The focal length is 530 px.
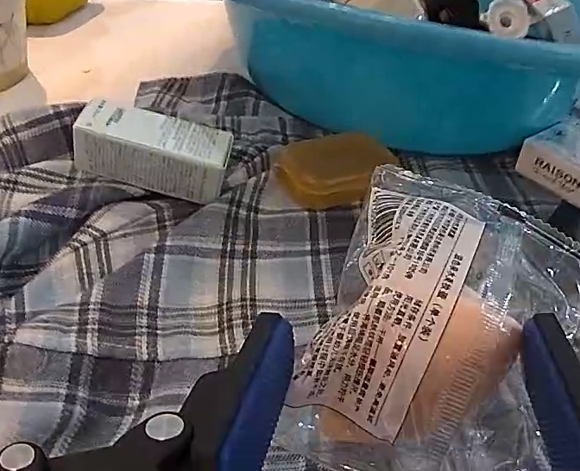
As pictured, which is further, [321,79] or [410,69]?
[321,79]

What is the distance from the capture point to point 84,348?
193 mm

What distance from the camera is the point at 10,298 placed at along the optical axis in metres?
0.21

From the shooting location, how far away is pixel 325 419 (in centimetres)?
11.8

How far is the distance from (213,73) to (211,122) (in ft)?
0.19

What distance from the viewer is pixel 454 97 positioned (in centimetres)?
27.0

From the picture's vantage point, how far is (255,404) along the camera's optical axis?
0.09 metres

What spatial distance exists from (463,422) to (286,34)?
23.5 centimetres

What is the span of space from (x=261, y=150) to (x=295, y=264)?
8.5 centimetres

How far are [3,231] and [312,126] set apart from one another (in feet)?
0.66

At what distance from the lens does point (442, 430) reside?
11.3 centimetres

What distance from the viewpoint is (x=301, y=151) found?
0.29 metres

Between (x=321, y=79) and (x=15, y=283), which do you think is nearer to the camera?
(x=15, y=283)

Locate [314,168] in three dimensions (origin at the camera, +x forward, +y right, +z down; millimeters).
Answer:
(279, 13, -35)

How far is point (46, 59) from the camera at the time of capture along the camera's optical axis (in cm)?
40.4

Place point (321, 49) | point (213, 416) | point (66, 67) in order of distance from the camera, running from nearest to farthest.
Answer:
point (213, 416) → point (321, 49) → point (66, 67)

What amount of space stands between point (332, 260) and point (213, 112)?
0.508ft

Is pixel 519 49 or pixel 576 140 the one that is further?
pixel 576 140

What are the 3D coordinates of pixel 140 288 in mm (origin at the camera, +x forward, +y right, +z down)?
(222, -65, 23)

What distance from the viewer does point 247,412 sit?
0.09 m

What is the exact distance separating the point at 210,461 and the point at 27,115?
10.81 inches

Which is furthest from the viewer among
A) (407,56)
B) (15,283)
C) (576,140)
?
(576,140)

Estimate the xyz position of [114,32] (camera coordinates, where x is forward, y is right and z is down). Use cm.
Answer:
(45.2, -17.2, -18.1)
